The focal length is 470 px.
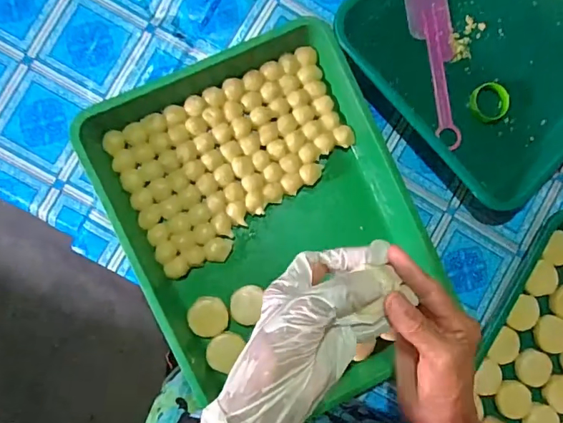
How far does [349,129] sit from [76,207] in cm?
31.0

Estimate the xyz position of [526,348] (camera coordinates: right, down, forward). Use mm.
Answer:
(270, 151, 502)

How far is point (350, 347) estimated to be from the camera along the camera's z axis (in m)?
0.368

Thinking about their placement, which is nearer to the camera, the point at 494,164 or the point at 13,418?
the point at 494,164

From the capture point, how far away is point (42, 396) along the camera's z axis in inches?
48.31

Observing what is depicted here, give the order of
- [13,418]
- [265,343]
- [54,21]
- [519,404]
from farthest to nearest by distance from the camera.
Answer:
1. [13,418]
2. [54,21]
3. [519,404]
4. [265,343]

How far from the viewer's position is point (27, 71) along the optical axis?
0.531 meters

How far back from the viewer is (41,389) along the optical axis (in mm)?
1225

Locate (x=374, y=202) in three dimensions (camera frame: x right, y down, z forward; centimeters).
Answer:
(10.1, -1.0, 50.6)

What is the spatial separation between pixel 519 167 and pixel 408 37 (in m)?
0.189

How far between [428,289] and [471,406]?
93mm

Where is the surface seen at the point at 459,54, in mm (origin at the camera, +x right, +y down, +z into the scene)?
(199, -175, 520)

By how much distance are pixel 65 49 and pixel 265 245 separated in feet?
1.022

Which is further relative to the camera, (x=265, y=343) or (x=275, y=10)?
(x=275, y=10)

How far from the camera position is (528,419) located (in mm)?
489

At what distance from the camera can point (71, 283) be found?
4.113ft

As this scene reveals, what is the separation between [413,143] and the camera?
20.47 inches

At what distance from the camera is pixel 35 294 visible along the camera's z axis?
121.2 cm

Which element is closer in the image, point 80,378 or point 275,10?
point 275,10

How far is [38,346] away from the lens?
1.220 m

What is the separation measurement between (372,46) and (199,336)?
356mm

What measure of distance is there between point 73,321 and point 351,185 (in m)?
1.029

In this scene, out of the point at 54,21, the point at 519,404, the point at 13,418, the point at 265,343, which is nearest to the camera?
the point at 265,343
